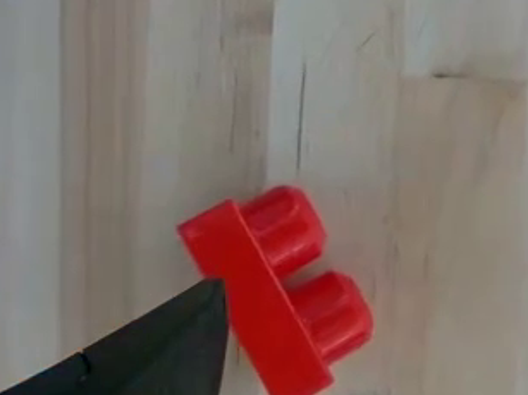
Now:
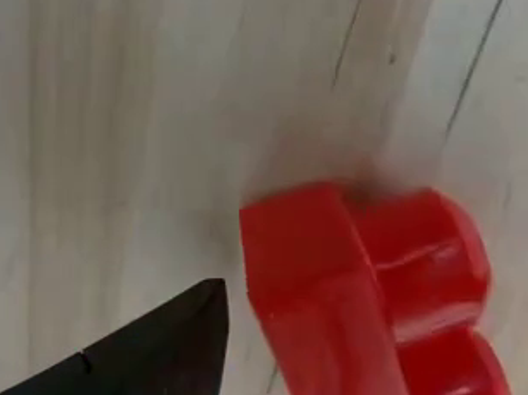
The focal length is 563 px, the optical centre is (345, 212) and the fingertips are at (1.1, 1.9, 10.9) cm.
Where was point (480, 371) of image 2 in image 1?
[343, 294]
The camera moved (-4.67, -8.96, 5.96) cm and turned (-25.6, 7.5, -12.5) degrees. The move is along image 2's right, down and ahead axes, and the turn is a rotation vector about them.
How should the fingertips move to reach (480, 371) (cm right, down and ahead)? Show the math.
In image 1: (343, 294)
Lens distortion: small
Corrected for the turn = (343, 294) rotated by (25.6, -7.5, 12.5) degrees = (277, 27)
Parallax in y = 27 - 371 = -344 px
Pixels from centre = 27 - 212 = -185 px
Depth = (focal length × move down - pixels from centre × move ahead) / parallax = (563 × (-8.96) - (-185) × 5.96) / (-344) = (-5044.48 - (-1102.6)) / (-344) = -3941.88 / (-344) = 11.5 cm
Right of the camera = (x - centre x) × depth / focal length = (480 - 345) × 11.5 / 563 = 2.8 cm
Down from the camera = (y - centre y) × depth / focal length = (371 - 212) × 11.5 / 563 = 3.2 cm
Offset = (right, down, depth) - fingertips = (2.8, 3.2, 11.5) - (1.1, 1.9, 10.9) = (1.7, 1.3, 0.6) cm
Would the fingertips close on that exact spot? maybe
